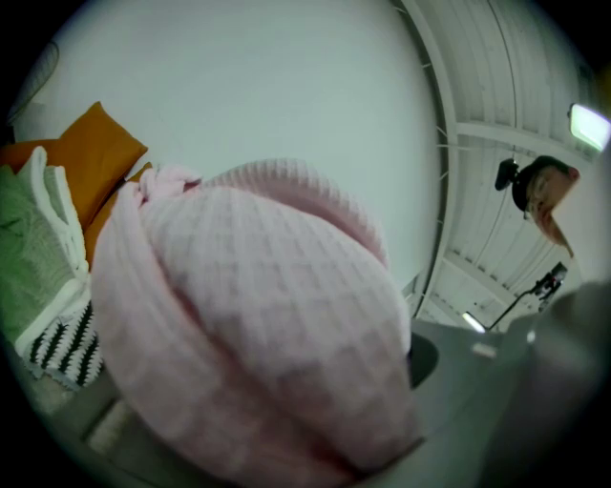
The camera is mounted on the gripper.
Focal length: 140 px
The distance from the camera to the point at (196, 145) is 448 mm.
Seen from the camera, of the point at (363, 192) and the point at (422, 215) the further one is the point at (422, 215).
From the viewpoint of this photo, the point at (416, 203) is 1210 mm away.
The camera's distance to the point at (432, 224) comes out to 1568 mm.
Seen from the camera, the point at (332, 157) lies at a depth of 730 mm.
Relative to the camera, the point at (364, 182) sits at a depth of 885 mm.
